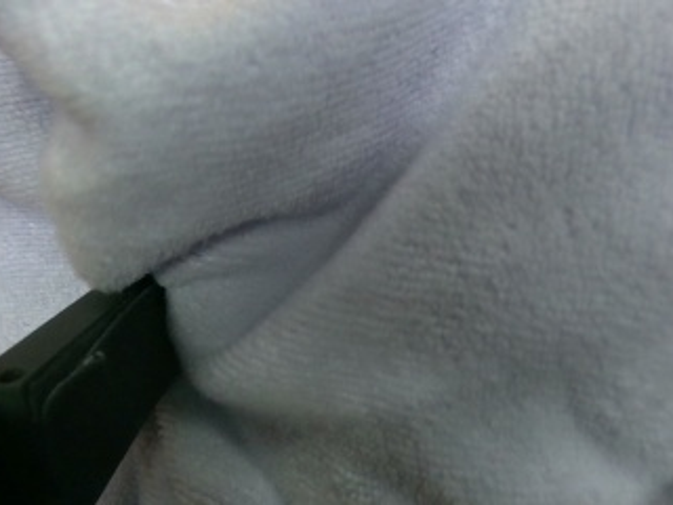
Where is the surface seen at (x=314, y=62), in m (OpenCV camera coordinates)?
(-0.003, -0.025, 0.060)

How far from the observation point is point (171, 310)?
8.0 cm

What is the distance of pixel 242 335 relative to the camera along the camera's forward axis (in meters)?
0.078

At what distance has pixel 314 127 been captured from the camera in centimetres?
6.5

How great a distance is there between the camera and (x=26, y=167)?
0.078 meters

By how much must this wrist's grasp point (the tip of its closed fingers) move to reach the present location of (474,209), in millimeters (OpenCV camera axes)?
(4, -12, -54)

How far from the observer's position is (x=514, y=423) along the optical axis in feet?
0.218

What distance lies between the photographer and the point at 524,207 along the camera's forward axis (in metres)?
0.057

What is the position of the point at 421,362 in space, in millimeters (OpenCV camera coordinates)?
(12, 16, 66)

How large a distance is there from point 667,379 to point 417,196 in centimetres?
4.3

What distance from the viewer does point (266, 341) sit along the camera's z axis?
7.4cm

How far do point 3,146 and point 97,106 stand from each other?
0.027 metres

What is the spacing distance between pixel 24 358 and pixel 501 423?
67mm

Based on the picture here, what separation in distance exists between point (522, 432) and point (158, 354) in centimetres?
6.1

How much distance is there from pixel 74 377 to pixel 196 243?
2.6 centimetres

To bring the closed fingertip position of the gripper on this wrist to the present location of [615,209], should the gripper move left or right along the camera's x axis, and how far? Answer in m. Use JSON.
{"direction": "right", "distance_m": 0.021}

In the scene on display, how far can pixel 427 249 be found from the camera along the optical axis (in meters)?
0.060

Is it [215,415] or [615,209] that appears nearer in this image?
[615,209]

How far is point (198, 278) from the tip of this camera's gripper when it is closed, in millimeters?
51

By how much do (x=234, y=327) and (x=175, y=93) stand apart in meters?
0.038

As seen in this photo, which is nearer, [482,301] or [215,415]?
[482,301]

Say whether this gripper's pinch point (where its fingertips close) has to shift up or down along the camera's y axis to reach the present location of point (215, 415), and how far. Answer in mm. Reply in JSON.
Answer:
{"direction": "down", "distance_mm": 24}

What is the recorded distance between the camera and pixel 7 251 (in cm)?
8.5

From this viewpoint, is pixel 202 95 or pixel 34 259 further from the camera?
pixel 34 259

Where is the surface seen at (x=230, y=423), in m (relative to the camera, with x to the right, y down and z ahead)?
(-0.019, 0.031, 0.083)
